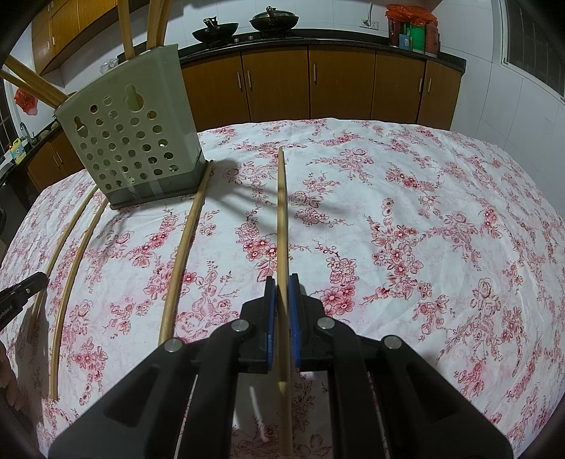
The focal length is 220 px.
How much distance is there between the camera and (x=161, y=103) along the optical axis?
0.427ft

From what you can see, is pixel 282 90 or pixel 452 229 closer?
pixel 452 229

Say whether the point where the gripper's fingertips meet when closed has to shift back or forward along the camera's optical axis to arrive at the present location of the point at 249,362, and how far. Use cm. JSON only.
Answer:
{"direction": "back", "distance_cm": 6.9}

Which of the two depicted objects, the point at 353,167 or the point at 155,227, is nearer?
the point at 155,227

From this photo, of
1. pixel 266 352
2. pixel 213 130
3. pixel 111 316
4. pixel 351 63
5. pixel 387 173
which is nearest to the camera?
pixel 266 352

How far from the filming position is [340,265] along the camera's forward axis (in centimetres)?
13.9

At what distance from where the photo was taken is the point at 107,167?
0.533ft

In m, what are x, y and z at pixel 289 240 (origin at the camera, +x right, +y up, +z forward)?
(0.006, -0.007, 0.157)

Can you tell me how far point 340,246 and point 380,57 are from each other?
141.7cm

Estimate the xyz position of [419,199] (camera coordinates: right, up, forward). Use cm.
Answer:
(13.4, 3.0, 17.8)

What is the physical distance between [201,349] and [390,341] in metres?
0.07

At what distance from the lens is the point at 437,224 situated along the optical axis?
15.6 cm

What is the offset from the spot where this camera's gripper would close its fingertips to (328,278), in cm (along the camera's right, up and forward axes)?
(2.9, 0.6, 0.5)

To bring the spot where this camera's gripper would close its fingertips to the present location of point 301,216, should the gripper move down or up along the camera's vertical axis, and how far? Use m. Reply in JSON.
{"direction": "up", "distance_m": 0.047}

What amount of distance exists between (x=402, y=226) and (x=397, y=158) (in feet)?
0.39

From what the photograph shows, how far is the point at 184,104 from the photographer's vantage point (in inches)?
6.36

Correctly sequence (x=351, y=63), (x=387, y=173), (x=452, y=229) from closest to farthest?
(x=452, y=229) < (x=387, y=173) < (x=351, y=63)

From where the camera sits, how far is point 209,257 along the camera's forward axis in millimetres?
151

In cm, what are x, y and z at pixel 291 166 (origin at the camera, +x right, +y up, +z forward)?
(1.0, 6.6, 21.9)

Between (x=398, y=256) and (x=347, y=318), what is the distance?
6.0cm

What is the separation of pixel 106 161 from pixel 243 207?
153 millimetres

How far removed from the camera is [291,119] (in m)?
1.26

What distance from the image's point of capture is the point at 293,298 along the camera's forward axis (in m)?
0.09

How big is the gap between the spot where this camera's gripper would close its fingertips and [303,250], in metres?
0.03

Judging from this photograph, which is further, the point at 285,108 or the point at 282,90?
the point at 285,108

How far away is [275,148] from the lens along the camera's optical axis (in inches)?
9.71

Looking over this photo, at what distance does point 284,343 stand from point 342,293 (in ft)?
0.15
